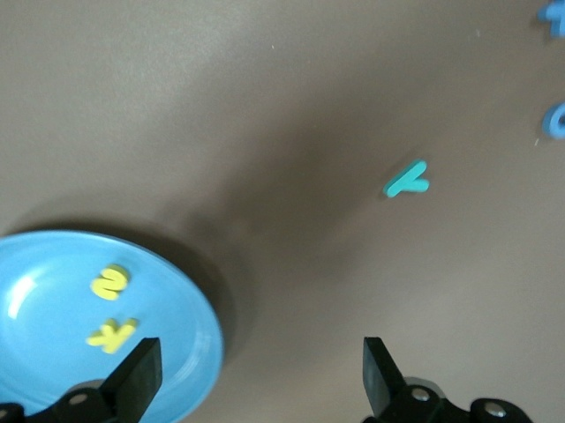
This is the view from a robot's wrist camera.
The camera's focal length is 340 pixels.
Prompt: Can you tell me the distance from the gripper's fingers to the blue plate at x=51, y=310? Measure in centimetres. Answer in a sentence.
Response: The gap is 18.5 cm.

